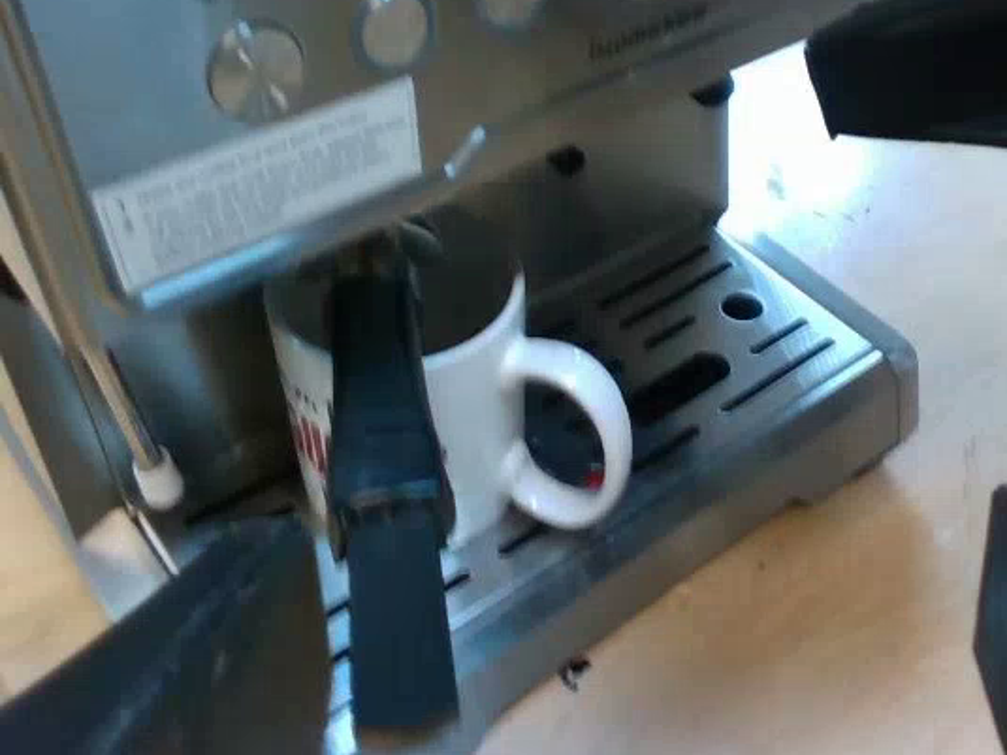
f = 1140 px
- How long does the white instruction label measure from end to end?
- The actual length of the white instruction label is close to 0.067m.
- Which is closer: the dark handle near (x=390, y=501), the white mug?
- Between the dark handle near (x=390, y=501) and the white mug, the one closer to the camera is the dark handle.
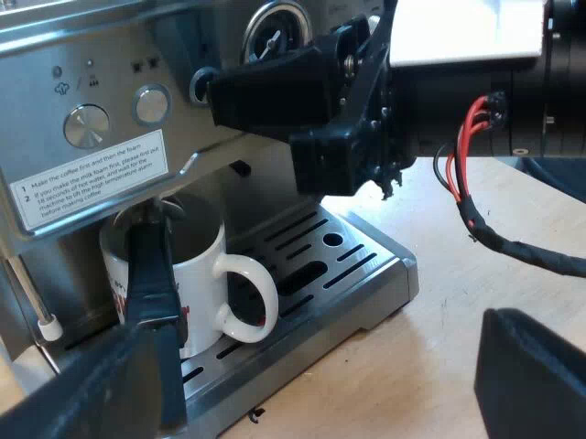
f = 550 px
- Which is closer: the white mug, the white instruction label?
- Between the white mug and the white instruction label, the one closer to the camera is the white instruction label.
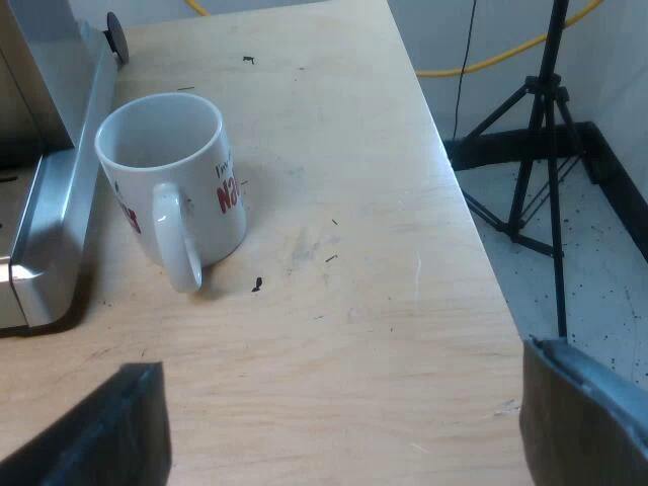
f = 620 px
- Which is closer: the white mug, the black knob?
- Between the white mug and the black knob, the one closer to the camera is the white mug.
